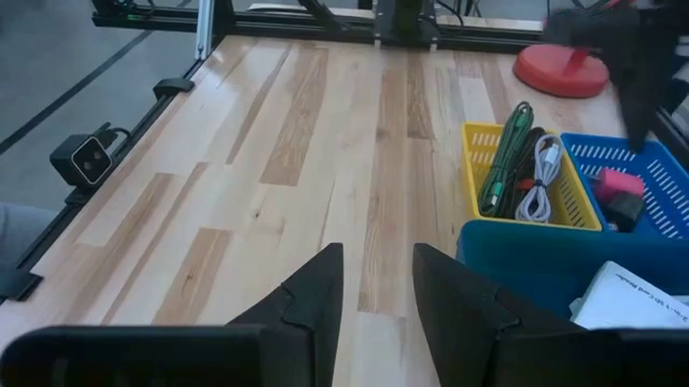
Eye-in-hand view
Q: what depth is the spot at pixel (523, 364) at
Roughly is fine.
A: 5 centimeters
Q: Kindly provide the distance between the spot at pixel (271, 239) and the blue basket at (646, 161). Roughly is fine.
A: 44 centimeters
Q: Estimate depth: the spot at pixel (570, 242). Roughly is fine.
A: 31 centimeters
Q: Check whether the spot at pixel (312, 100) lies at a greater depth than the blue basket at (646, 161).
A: yes
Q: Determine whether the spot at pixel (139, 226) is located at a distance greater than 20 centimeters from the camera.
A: yes
